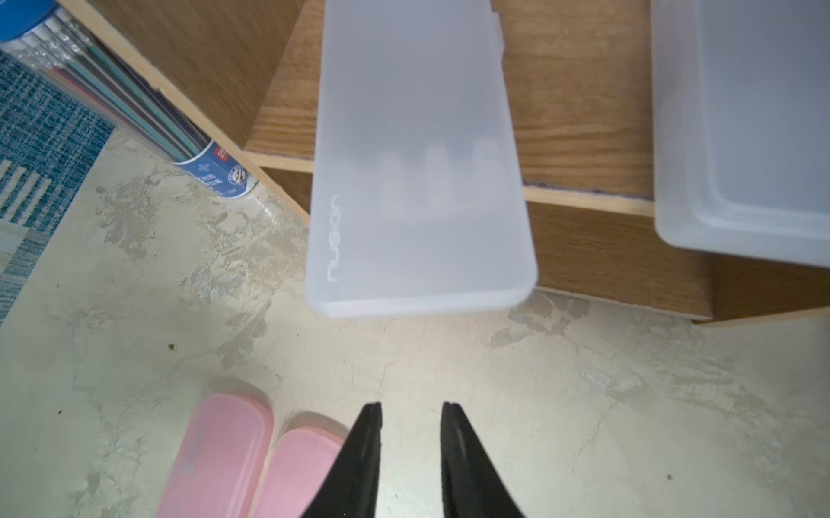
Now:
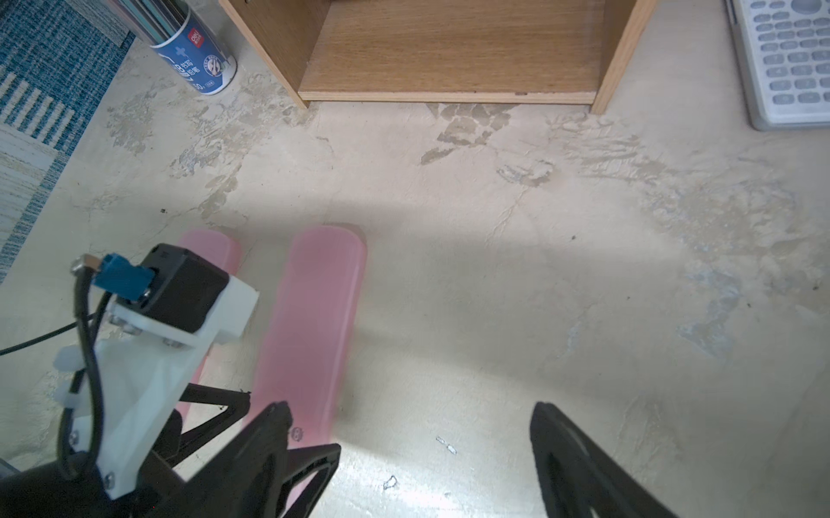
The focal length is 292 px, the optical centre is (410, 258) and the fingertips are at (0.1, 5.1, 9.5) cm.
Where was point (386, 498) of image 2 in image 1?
out of view
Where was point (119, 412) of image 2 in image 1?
out of view
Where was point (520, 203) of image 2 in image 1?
[607, 420]
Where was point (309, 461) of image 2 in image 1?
out of view
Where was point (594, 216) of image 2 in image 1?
[690, 452]
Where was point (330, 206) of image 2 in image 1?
[383, 382]
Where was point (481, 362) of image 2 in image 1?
out of view
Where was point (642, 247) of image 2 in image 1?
[745, 503]
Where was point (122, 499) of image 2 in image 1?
out of view
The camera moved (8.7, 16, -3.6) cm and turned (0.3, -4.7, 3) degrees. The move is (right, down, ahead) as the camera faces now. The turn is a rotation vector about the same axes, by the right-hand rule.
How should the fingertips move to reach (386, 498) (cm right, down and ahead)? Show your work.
Match in image 1: out of view, so can't triangulate
Depth by eye ≈ 21.6 cm
Right of the camera ≈ -1.8 cm
Down from the camera ≈ 16.7 cm
From the fingertips = (right, down, depth) − fingertips = (-1.8, 16.7, 21.6) − (0.1, 5.1, 9.5) = (-1.9, 11.6, 12.1) cm
Would the fingertips close on that exact spot? no
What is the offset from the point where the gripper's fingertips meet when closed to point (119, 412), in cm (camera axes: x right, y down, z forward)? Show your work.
Match in image 1: out of view, so can't triangulate
Depth by eye ≈ 12.5 cm
Right of the camera ≈ -12.5 cm
Down from the camera ≈ 6.2 cm
From the fingertips = (right, down, depth) − fingertips = (-12.5, 6.2, 12.5) − (0.1, 5.1, 9.5) = (-12.6, 1.1, 3.0) cm
Would the fingertips close on that exact spot? no
